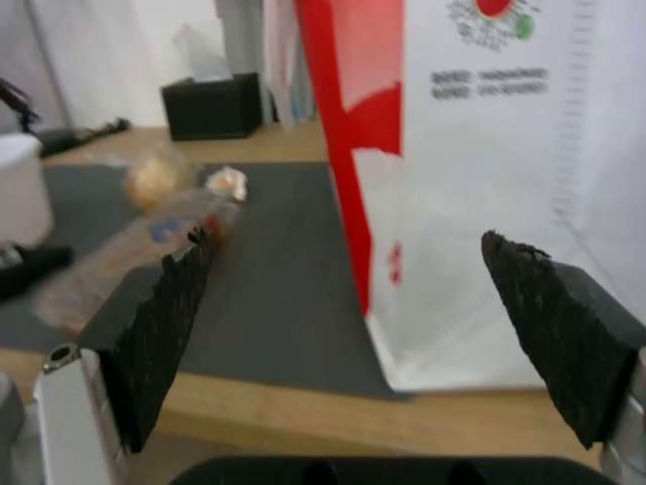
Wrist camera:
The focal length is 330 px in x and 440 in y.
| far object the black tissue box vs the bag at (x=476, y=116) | black tissue box |
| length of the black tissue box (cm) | 22 |
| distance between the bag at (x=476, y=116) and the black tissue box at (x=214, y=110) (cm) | 70 |
